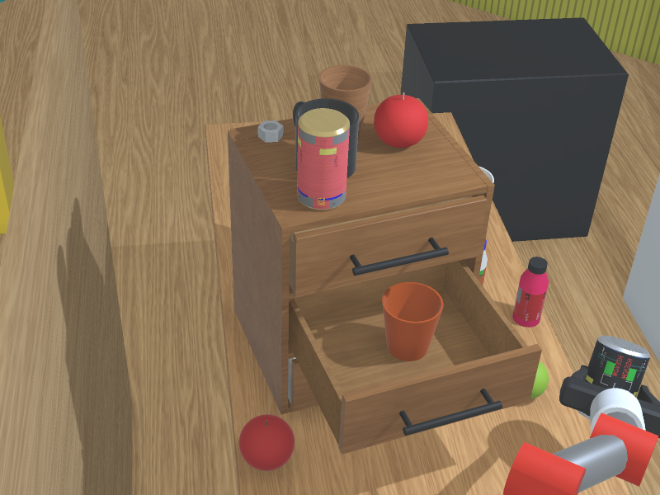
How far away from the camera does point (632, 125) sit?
3887 millimetres

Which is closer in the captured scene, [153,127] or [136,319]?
[136,319]

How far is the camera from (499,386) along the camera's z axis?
1.306 metres

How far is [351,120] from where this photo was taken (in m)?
1.360

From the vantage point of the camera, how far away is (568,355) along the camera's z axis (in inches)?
112.78

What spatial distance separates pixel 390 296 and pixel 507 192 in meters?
1.820

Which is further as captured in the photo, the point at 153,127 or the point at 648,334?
the point at 153,127

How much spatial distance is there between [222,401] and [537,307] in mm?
1270

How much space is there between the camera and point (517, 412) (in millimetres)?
1508

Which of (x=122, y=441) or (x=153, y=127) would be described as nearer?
(x=122, y=441)

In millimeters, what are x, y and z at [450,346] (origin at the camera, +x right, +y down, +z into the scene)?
(177, 145, 1432)

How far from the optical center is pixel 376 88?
13.277 feet

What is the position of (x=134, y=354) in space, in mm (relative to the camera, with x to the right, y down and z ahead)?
(-563, 307, 2806)

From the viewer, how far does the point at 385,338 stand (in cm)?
143.9

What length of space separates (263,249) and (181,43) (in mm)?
3107

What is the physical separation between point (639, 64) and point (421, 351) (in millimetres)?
3287

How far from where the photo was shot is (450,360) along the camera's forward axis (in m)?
1.408
